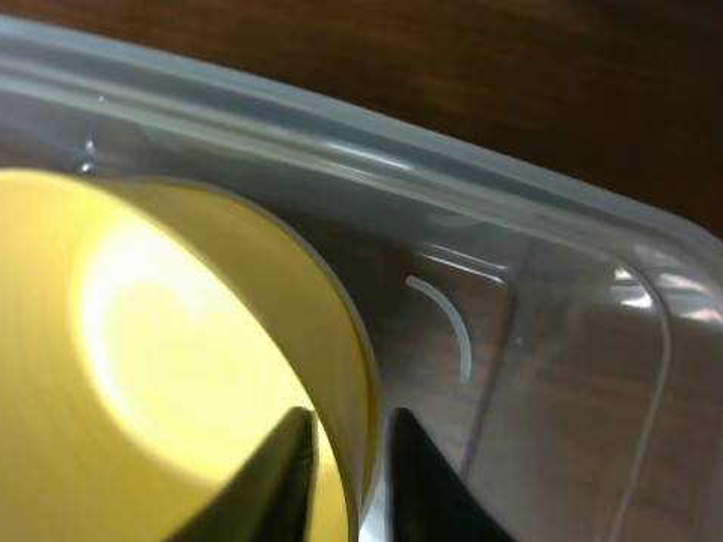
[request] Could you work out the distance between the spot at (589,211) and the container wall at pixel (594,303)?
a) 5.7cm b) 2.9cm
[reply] b
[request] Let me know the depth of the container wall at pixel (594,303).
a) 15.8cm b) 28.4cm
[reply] a
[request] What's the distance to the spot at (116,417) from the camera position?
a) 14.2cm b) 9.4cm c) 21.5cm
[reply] a
